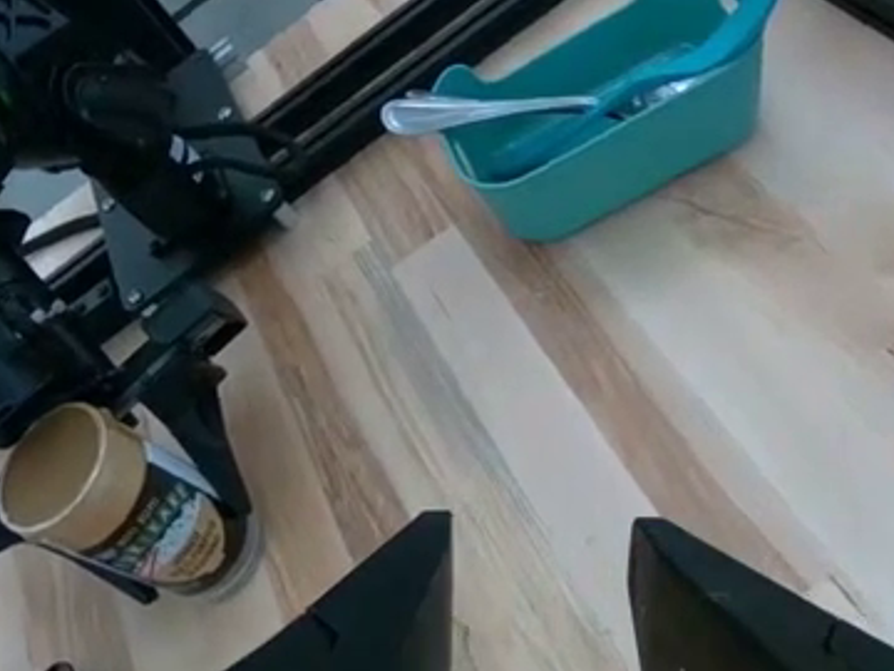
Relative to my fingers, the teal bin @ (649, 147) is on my right.
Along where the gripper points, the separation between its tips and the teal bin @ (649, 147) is 30.1 cm.
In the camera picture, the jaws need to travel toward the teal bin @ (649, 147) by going up.
